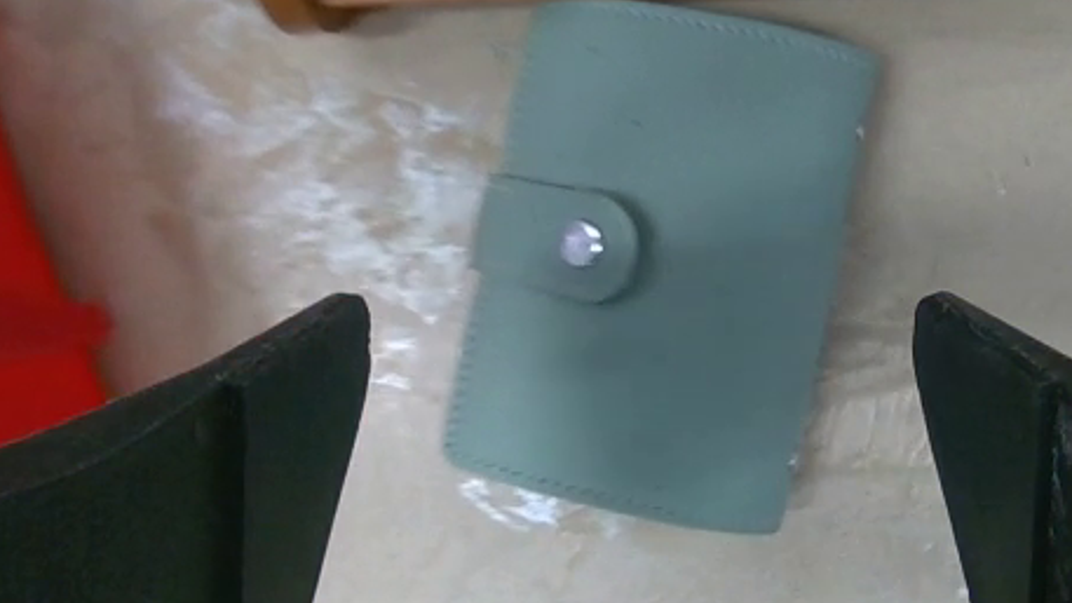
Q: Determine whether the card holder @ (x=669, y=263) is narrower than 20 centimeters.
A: Yes.
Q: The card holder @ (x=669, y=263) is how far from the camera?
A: About 19.4 centimeters.
